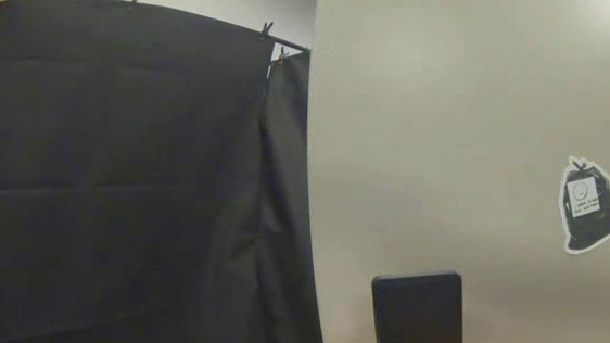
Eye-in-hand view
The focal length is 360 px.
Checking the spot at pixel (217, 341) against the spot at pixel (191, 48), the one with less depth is the spot at pixel (217, 341).
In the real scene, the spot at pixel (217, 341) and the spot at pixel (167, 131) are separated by 0.77 m, point to point.
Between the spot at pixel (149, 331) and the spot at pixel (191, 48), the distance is 1.07 m.
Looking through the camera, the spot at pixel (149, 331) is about 0.88 m away.
